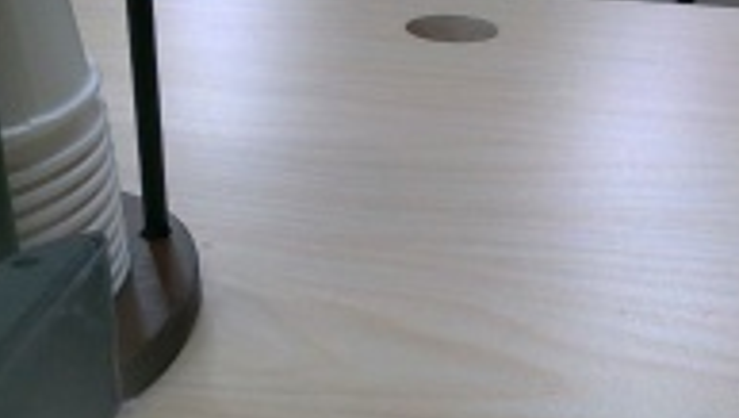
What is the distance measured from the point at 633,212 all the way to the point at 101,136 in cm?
17.1

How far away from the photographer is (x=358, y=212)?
0.270m

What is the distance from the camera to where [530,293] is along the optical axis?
0.232 metres

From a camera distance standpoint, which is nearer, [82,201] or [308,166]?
[82,201]

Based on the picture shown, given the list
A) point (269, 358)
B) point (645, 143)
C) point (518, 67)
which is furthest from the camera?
point (518, 67)

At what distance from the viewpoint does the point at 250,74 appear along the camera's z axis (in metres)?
0.378

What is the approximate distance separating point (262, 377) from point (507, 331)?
65mm

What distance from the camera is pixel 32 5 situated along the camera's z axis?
0.166 m

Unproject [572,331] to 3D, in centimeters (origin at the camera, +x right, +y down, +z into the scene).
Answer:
(5.3, 3.2, 21.8)

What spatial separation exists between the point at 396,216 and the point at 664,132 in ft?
0.422

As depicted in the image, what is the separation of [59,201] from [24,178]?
0.036 feet

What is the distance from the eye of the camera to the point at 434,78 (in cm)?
37.9

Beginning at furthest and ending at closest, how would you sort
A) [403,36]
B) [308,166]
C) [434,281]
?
1. [403,36]
2. [308,166]
3. [434,281]

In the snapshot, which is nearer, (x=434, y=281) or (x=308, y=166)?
(x=434, y=281)

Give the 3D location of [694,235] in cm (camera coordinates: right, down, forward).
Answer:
(10.2, 0.8, 26.2)

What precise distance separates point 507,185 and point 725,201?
73mm

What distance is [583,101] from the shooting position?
358 millimetres

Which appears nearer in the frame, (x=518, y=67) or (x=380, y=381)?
(x=380, y=381)

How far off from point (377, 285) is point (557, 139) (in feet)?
0.403

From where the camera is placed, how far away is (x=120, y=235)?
209mm

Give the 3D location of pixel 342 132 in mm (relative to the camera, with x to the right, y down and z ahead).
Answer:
(-11, -30, 324)

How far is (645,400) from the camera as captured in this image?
19.5cm

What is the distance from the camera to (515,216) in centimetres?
26.9
